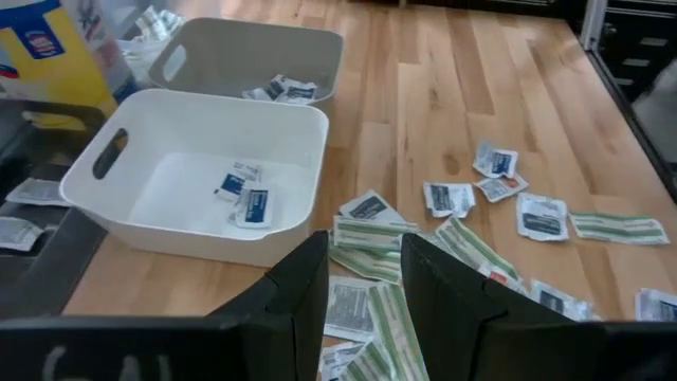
> How far do I need to slide sideways to line up with the green strip at pixel (x=377, y=302)?
It comes to 20 millimeters to the right.
> To get the green strip at pixel (x=377, y=302) straight ahead of the gripper, up or down in its camera view?
Direction: down.
> how far is the dark blue label at pixel (x=255, y=217) away from the gripper tips
That's about 241 millimeters.
> Moving forward 59 millimeters along where it's aimed, does the hand stay short of the green strip at pixel (x=377, y=302)?
yes
> From the tips of the fingers, how far is it to the green-and-white strip at pixel (x=633, y=231)?
The fingertips are 381 millimeters from the green-and-white strip at pixel (x=633, y=231).
